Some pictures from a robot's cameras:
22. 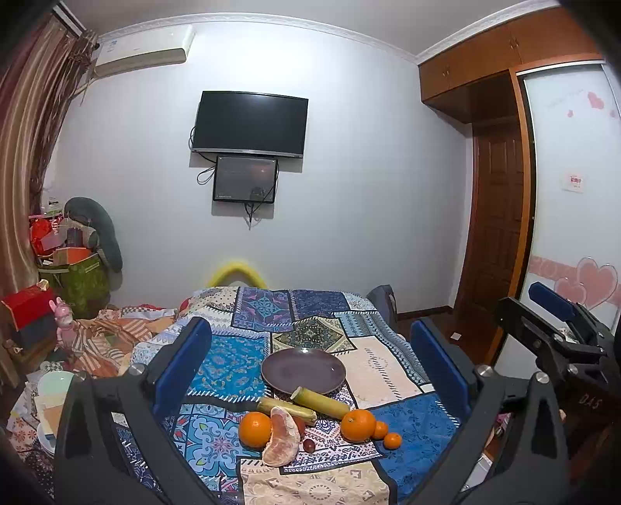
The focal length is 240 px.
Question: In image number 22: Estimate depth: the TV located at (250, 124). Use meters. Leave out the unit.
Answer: 1.34

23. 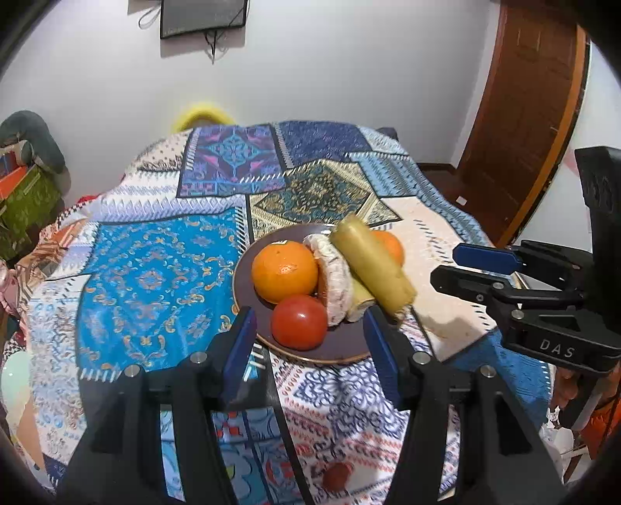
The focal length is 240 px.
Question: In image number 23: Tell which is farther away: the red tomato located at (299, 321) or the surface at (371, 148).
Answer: surface at (371, 148)

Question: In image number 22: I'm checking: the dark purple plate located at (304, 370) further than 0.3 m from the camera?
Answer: Yes

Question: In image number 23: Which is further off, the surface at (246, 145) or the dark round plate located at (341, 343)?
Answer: surface at (246, 145)

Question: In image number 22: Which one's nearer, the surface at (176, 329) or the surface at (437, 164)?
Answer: surface at (176, 329)

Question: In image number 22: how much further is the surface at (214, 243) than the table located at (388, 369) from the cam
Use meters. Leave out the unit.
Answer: 0.96

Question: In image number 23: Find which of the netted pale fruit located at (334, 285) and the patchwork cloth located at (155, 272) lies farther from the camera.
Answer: patchwork cloth

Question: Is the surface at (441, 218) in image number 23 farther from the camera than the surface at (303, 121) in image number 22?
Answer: No

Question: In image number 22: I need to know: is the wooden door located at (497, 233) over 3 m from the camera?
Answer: No

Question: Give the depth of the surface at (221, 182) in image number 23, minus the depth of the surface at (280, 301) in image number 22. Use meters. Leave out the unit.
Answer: -0.49

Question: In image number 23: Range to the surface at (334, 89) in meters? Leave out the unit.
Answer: 1.13

